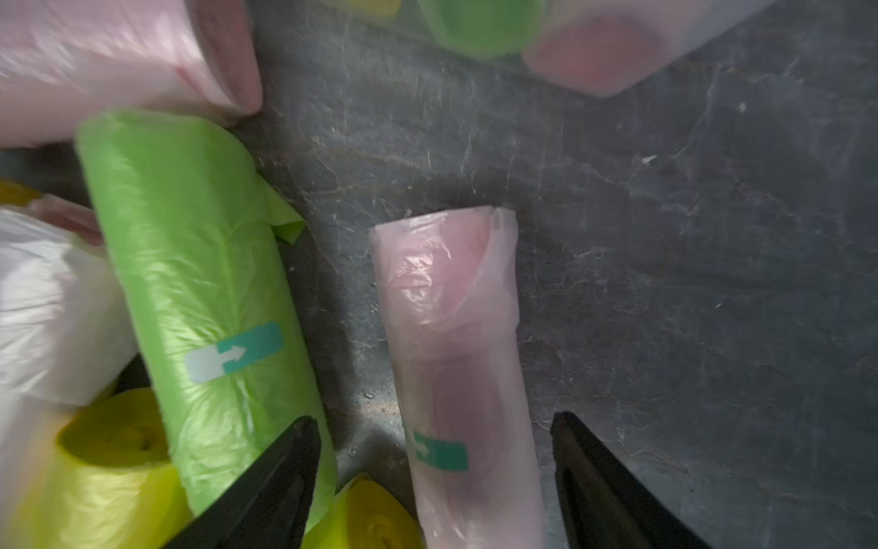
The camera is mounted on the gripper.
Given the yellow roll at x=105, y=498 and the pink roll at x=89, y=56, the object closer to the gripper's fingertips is the yellow roll.
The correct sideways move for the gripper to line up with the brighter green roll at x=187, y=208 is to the left.
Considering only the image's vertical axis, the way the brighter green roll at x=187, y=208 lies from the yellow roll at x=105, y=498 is up.
